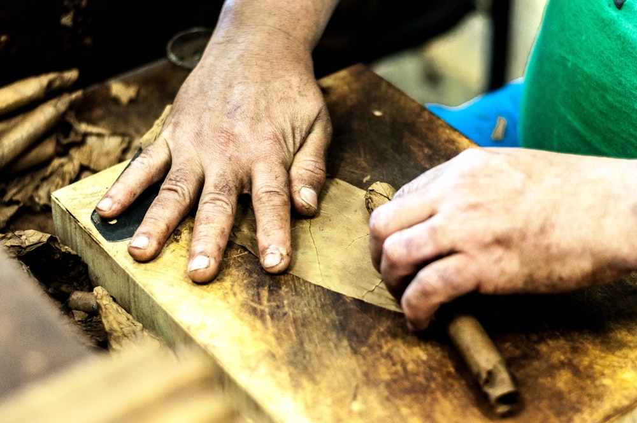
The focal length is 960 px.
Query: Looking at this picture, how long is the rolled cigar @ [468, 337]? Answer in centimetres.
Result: 14.7 cm.
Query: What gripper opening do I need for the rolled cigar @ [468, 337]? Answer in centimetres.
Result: 1.8 cm.
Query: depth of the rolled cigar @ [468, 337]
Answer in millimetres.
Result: 540 mm.
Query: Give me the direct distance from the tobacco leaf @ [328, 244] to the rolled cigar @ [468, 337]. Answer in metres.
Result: 0.122 m.
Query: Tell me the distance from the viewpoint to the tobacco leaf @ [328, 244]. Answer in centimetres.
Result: 62.0 cm.
